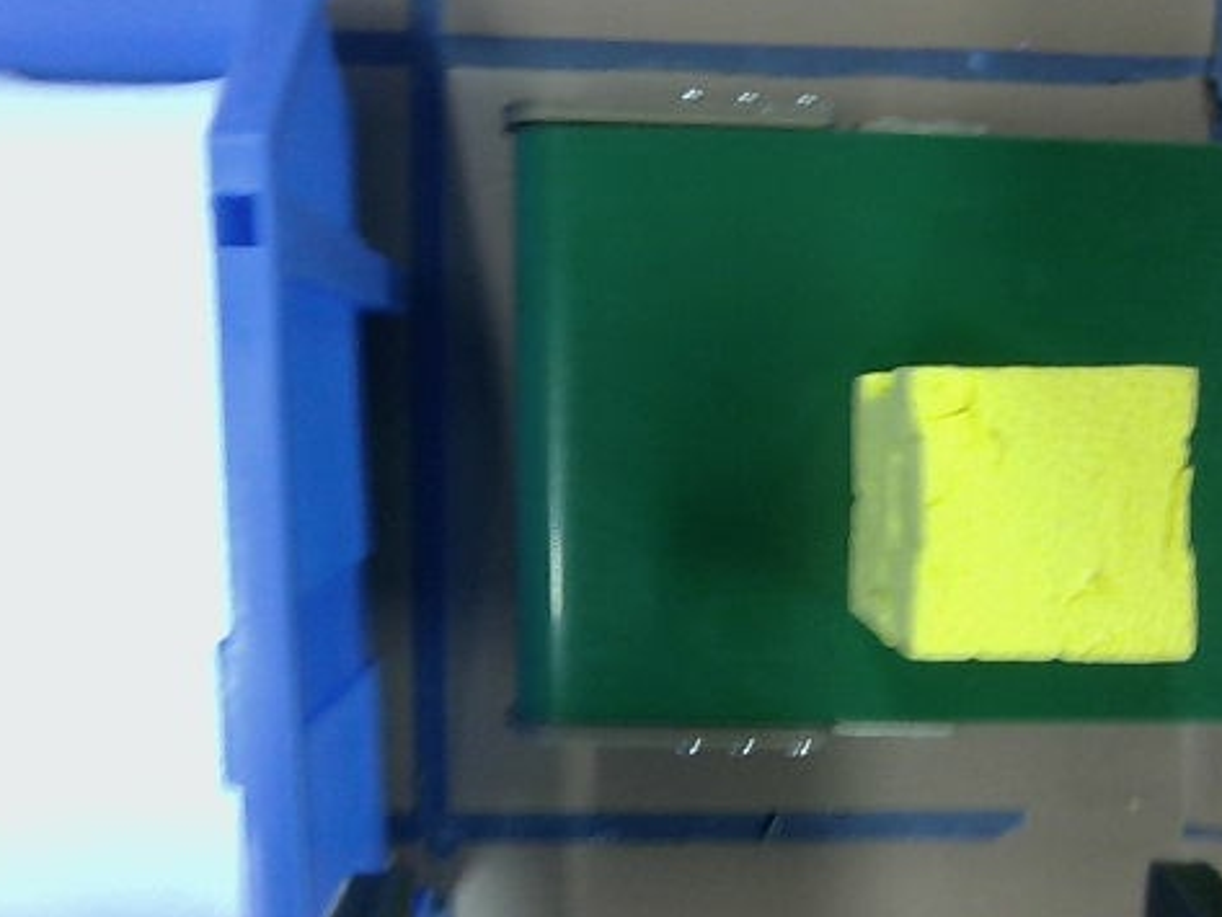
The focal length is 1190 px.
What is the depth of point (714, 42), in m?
0.357
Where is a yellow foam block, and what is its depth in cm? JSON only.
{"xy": [1021, 492], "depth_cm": 25.2}
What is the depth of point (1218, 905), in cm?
12.7
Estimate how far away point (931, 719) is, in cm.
29.8
